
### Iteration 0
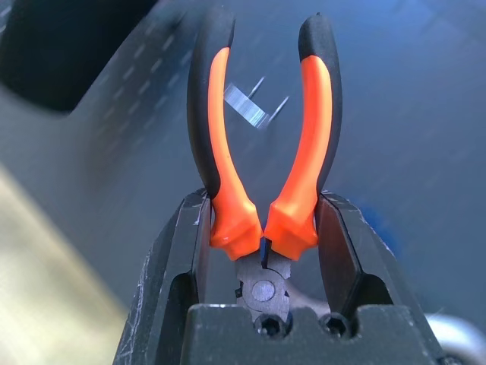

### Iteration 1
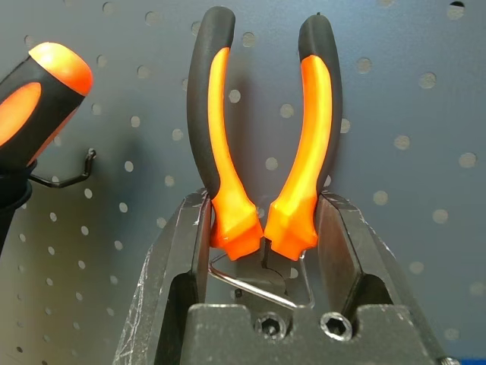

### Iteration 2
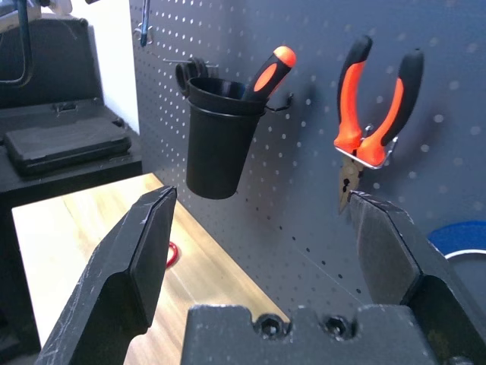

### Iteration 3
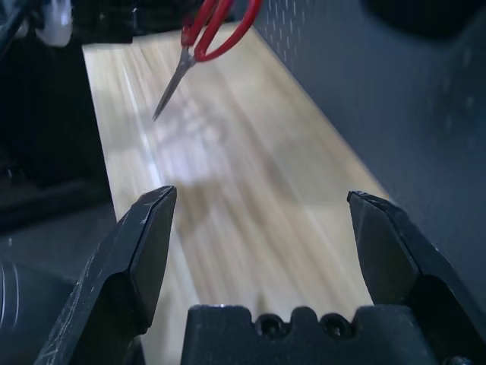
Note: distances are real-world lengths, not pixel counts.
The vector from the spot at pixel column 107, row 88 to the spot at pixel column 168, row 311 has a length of 31.4 centimeters.
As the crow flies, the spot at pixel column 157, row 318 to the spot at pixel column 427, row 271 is 22.8 centimeters.
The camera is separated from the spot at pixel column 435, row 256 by 8.2 centimeters.
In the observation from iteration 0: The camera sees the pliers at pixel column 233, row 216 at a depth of 10.9 centimeters.
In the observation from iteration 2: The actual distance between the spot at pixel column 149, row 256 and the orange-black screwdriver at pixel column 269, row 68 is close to 22.3 centimeters.
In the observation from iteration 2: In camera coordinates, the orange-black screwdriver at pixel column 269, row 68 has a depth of 27.0 centimeters.
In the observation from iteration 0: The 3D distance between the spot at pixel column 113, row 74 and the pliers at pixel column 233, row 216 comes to 27.4 centimeters.
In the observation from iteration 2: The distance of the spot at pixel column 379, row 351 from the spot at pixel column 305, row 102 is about 29.0 centimeters.
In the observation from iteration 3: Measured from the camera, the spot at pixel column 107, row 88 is 41.8 centimeters away.
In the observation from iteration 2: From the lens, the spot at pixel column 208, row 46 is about 42.9 centimeters away.
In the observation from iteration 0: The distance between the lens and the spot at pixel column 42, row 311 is 31.4 centimeters.
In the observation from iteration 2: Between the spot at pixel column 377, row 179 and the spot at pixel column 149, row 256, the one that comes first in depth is the spot at pixel column 149, row 256.
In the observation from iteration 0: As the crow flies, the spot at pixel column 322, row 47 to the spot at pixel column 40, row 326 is 36.1 centimeters.
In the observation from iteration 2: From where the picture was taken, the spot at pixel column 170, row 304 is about 43.9 centimeters away.
